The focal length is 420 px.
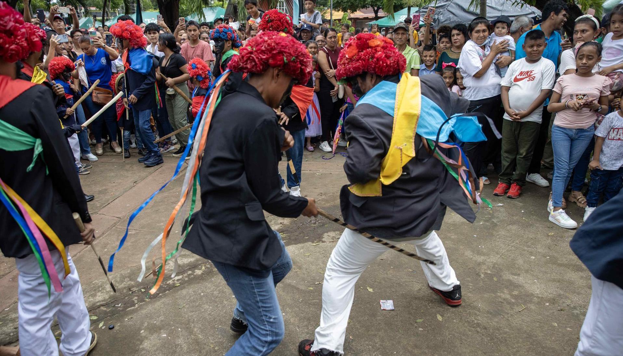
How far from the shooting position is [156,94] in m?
6.57

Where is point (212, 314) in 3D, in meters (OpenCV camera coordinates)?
(-0.73, 1.01, 3.11)

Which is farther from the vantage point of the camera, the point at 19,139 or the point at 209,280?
the point at 209,280

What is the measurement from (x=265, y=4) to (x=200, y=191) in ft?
42.8

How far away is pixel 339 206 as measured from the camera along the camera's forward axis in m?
5.11

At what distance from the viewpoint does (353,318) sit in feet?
10.1

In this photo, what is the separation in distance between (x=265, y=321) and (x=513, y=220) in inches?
138

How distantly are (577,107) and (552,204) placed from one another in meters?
1.06

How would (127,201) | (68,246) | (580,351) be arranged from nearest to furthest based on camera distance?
(580,351) < (68,246) < (127,201)

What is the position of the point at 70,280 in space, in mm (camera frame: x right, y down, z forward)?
(-1415, 600, 2475)

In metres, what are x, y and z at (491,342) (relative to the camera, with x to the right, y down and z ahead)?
(1.20, 1.10, 2.82)

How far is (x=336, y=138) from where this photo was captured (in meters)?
3.60

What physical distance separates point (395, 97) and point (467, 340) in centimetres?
171

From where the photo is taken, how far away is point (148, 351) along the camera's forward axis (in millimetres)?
2766

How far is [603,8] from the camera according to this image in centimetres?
654

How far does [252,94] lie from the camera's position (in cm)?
201

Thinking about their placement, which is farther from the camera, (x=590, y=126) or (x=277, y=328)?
(x=590, y=126)

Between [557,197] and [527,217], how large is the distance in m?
0.37

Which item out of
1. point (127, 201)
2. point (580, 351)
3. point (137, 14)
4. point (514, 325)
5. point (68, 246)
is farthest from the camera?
point (137, 14)

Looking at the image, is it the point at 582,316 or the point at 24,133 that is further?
the point at 582,316

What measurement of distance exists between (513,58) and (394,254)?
133 inches

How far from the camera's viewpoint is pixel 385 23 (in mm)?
27781

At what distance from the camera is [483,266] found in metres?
3.73
